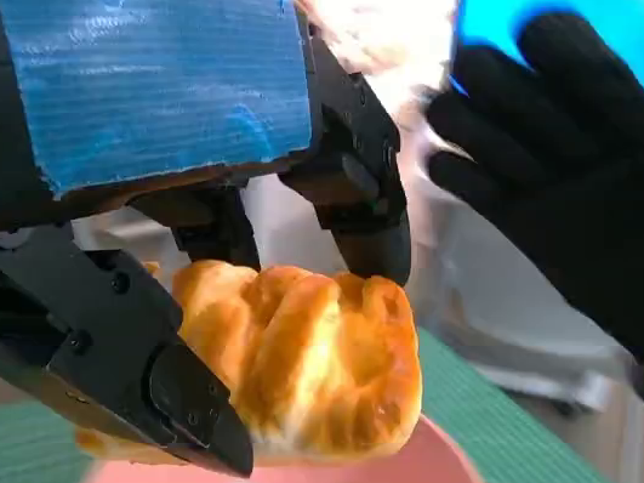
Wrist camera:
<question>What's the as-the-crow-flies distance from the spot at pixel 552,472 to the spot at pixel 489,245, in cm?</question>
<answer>~65.5 cm</answer>
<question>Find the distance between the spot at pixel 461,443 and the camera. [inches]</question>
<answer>~16.3 in</answer>
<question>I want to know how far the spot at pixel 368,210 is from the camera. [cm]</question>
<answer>~13.3 cm</answer>
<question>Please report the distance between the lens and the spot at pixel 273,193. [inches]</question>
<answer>~57.1 in</answer>
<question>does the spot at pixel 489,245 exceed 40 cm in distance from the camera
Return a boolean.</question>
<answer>True</answer>
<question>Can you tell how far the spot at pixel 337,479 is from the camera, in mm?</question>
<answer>~318 mm</answer>
